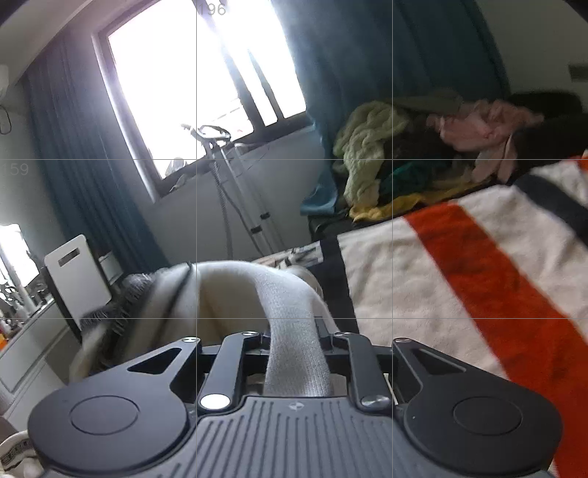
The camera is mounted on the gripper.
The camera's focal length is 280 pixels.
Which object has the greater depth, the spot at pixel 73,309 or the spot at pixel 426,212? the spot at pixel 73,309
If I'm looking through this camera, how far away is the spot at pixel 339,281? around 361 mm
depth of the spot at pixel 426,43 around 1088 mm
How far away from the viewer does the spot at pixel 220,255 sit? around 1647 mm
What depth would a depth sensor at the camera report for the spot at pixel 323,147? around 1294 mm
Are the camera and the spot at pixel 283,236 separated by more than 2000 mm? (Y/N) N
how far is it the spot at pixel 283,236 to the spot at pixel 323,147 around 546 mm
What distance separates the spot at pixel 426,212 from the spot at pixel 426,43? around 1443 mm
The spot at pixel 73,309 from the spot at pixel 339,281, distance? around 1175 mm
